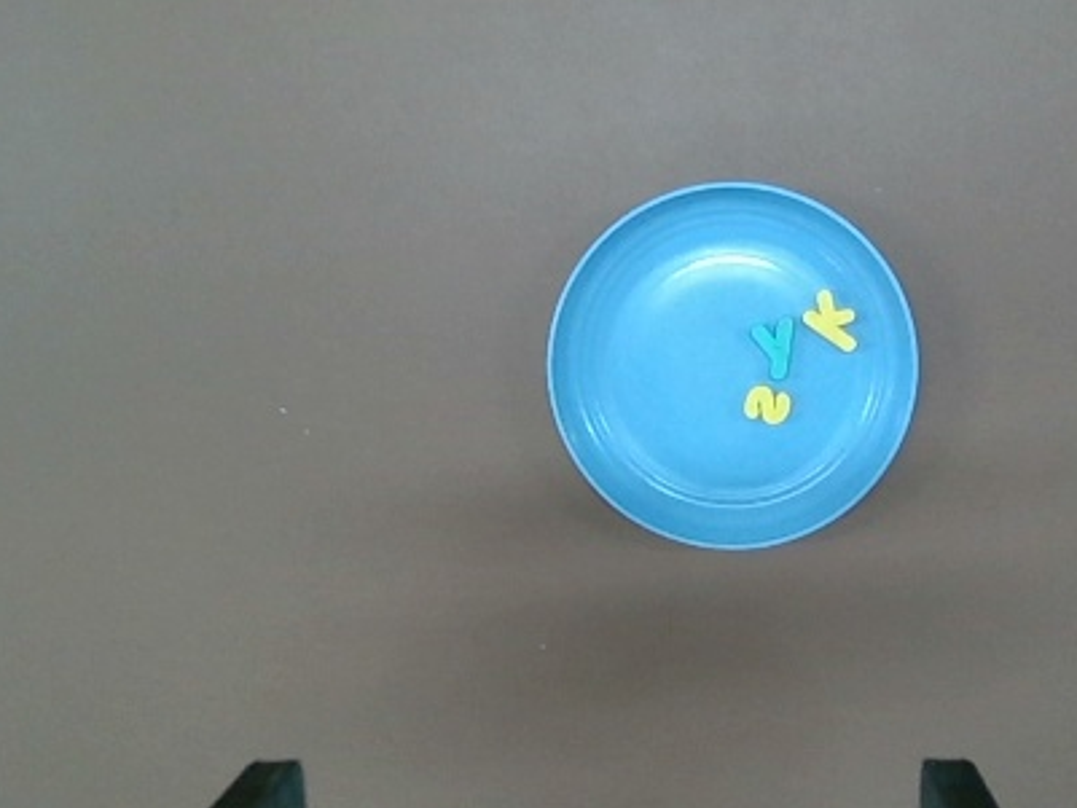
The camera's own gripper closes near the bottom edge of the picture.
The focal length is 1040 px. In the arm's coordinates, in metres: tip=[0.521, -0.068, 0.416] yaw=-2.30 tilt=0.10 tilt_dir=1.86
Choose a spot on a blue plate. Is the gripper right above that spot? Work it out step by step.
Blue plate: at (731, 406)
Spot straight below the gripper: (705, 369)
Offset right in the picture ≈ 0.014 m
Offset up in the picture ≈ -0.021 m
Picture right, in the arm's axes = (cos(yaw), sin(yaw)) = (cos(-2.30), sin(-2.30)) = (-0.666, -0.746)
Picture up, in the arm's axes = (-sin(yaw), cos(yaw)) = (0.746, -0.666)
Move = offset right * picture right + offset up * picture up = 0.014 * (-0.666, -0.746) + (-0.021) * (0.746, -0.666) = (-0.025, 0.004) m
New position = tip + move = (0.521, -0.068) + (-0.025, 0.004) = (0.496, -0.064) m
Length of the move = sqrt((-0.025)^2 + 0.004^2) = 0.025 m
Lined up (within 0.02 m)? 0.025 >= 0.02, so no
